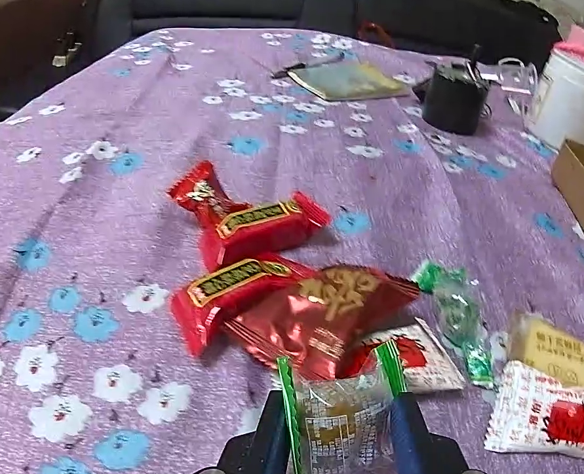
Can you see the purple flowered tablecloth? (yes/no)
=> Yes.
What is the Euclidean distance between the green candy wrapper at pixel (453, 304) and the spot at pixel (99, 313)?
=> 16.3 cm.
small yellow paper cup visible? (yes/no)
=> No.
white tub visible? (yes/no)
=> Yes.
Of the spot at pixel (405, 220) and the notebook at pixel (352, 78), which one is farther from the camera?
=> The notebook at pixel (352, 78).
